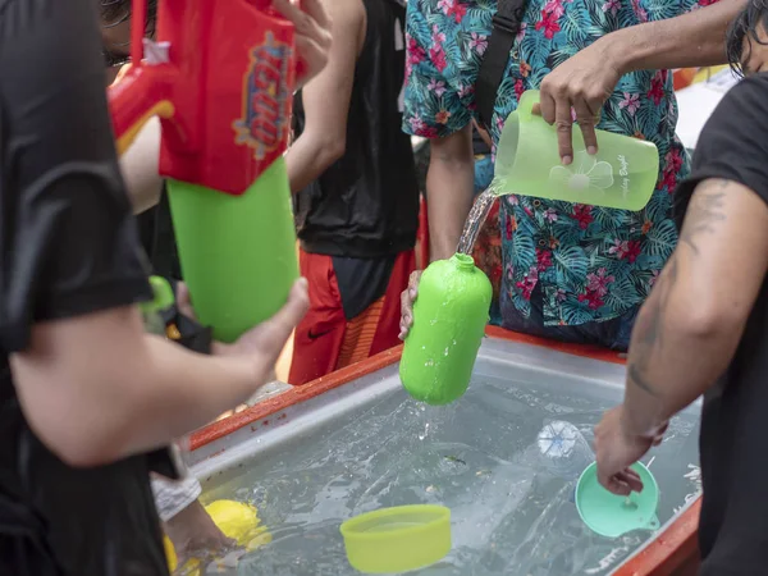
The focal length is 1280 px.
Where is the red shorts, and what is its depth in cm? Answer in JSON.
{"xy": [334, 328], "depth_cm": 233.9}
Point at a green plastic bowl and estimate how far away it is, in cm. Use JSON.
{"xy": [397, 538], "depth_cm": 147.6}
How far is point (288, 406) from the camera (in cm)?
187.2
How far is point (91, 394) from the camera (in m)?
0.994
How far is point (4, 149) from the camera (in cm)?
96.5
